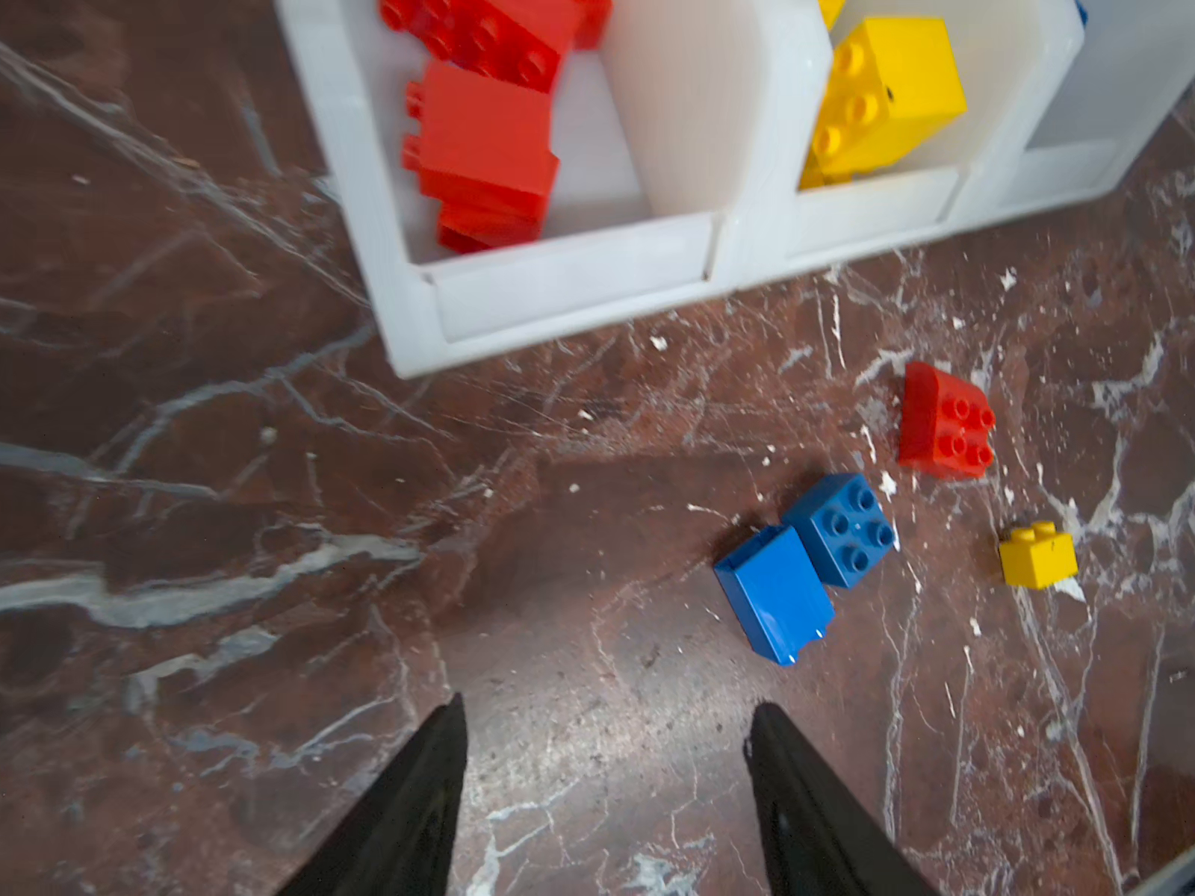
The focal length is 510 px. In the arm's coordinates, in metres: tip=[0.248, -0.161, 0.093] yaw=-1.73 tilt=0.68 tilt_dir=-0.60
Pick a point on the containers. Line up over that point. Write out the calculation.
Containers: pixel (567, 286)
Spot straight below the gripper: (520, 638)
Error right in the picture ≈ 0.004 m
Error up in the picture ≈ 0.102 m
Picture right, in the arm's axes = (cos(yaw), sin(yaw)) = (cos(-1.73), sin(-1.73)) = (-0.159, -0.987)
Picture up, in the arm's axes = (-sin(yaw), cos(yaw)) = (0.987, -0.159)
Move = error right · picture right + error up · picture up = 0.004 · (-0.159, -0.987) + 0.102 · (0.987, -0.159) = (0.100, -0.020) m
Target = tip + move = (0.248, -0.161) + (0.100, -0.020) = (0.348, -0.181) m
Distance to move = √(0.100² + (-0.020)²) = 0.102 m
Lined up before the move (within 0.02 m)? 0.102 ≥ 0.02, so no
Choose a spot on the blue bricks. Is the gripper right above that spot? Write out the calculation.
Blue bricks: pixel (777, 594)
Spot straight below the gripper: (520, 638)
Error right in the picture ≈ 0.093 m
Error up in the picture ≈ 0.012 m
Picture right, in the arm's axes = (cos(yaw), sin(yaw)) = (cos(-1.73), sin(-1.73)) = (-0.159, -0.987)
Picture up, in the arm's axes = (-sin(yaw), cos(yaw)) = (0.987, -0.159)
Move = error right · picture right + error up · picture up = 0.093 · (-0.159, -0.987) + 0.012 · (0.987, -0.159) = (-0.003, -0.094) m
Target = tip + move = (0.248, -0.161) + (-0.003, -0.094) = (0.245, -0.255) m
Distance to move = √((-0.003)² + (-0.094)²) = 0.094 m
Lined up (within 0.02 m)? 0.094 ≥ 0.02, so no
